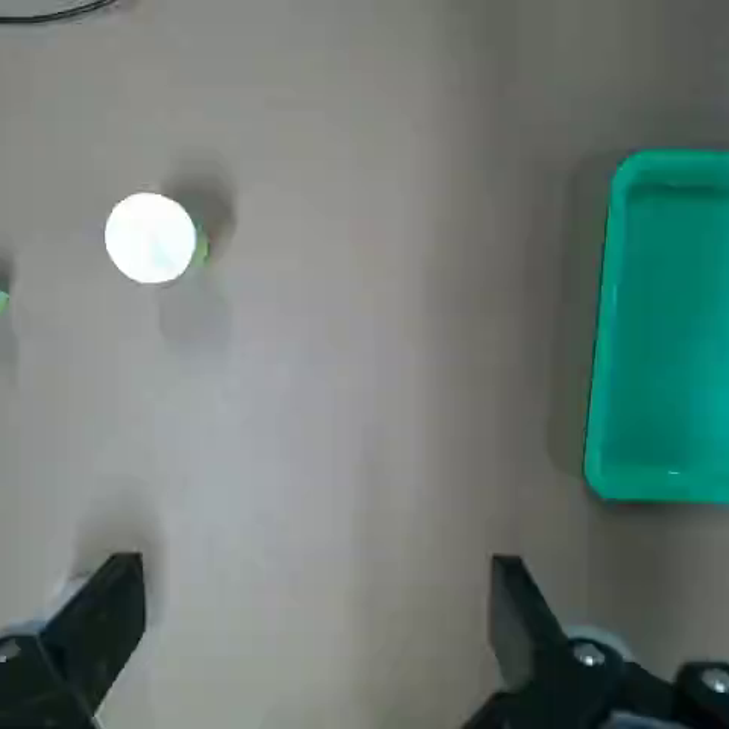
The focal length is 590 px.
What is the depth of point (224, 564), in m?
0.630
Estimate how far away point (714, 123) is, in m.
0.554
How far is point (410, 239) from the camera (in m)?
0.576
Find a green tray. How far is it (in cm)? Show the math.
Location: (711, 401)
Endpoints: (710, 152), (710, 500)
Apparent size = 500 - 152 = 348 px
Physical size ≈ 33.0 cm
Depth = focal length × physical size / apparent size = 590 × 33.0 / 348 = 55.9 cm
